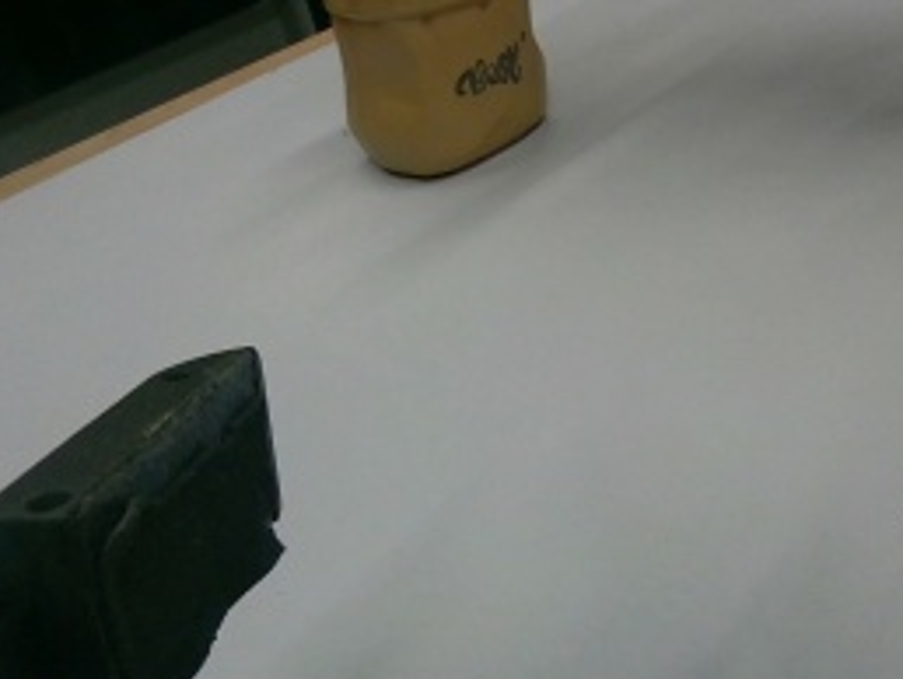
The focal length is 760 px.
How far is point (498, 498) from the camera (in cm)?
18.0
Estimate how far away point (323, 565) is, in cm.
17.4
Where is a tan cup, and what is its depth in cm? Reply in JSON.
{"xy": [442, 57], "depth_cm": 27.6}
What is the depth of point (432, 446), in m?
0.20
